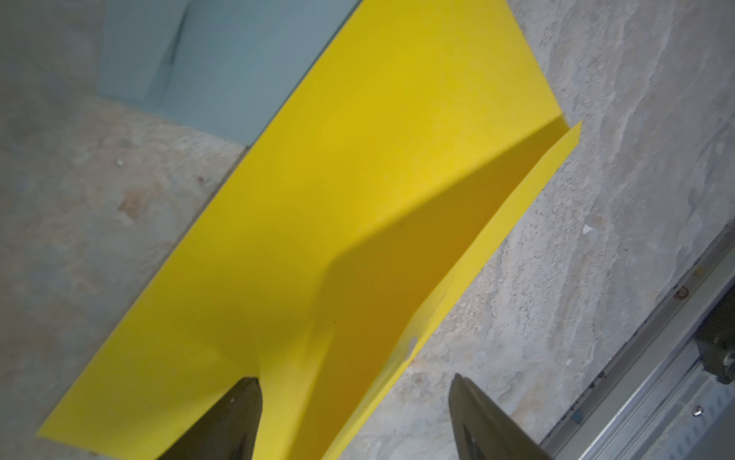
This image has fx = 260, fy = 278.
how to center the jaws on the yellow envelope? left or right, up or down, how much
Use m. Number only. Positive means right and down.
0.023, -0.076

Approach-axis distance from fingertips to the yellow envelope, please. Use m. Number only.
0.042

